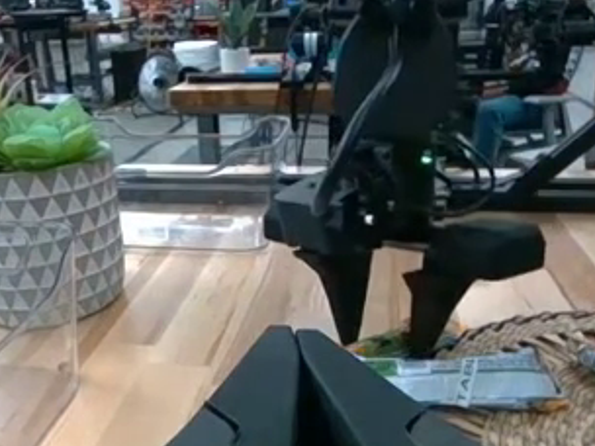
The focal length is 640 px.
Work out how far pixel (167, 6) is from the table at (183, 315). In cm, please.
491.5
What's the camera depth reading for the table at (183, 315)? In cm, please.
51.1
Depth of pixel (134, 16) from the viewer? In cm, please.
501.9
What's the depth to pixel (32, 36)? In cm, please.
480.8
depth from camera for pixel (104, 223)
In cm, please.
50.4
